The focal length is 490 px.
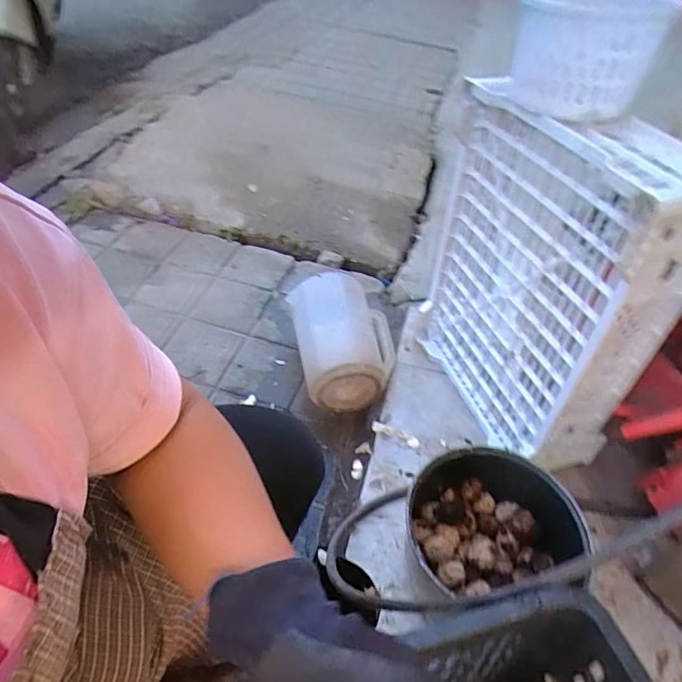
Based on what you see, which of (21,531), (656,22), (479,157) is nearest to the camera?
(21,531)

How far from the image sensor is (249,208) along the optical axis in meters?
1.09

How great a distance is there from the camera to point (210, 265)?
3.488ft

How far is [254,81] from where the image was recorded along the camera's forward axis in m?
1.13

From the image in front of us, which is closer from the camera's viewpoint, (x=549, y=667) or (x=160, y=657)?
(x=160, y=657)

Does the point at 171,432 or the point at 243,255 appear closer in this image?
the point at 171,432

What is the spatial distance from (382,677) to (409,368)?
2.265 feet

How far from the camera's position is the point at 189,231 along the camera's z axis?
1.11 metres

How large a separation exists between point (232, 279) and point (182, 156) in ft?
1.08

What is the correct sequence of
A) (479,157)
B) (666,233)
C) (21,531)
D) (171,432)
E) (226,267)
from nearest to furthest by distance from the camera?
(21,531), (171,432), (666,233), (479,157), (226,267)

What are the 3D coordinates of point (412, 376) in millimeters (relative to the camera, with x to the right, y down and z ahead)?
(135, 67, 912)

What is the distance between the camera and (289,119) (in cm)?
110.1

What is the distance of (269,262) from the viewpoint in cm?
108.9

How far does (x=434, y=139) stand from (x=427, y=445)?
0.64 metres

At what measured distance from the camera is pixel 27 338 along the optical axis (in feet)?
0.69

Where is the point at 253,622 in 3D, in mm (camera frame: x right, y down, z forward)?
(-50, 161, 279)

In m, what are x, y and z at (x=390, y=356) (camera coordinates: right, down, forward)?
(0.091, 0.029, 0.899)

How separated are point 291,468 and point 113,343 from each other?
240mm

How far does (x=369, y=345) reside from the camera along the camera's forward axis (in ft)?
2.86

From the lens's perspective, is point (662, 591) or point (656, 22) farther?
point (662, 591)

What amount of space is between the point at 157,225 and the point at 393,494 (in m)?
0.79

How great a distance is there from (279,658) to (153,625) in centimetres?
14.8

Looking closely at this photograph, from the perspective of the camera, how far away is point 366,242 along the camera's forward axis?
3.545ft
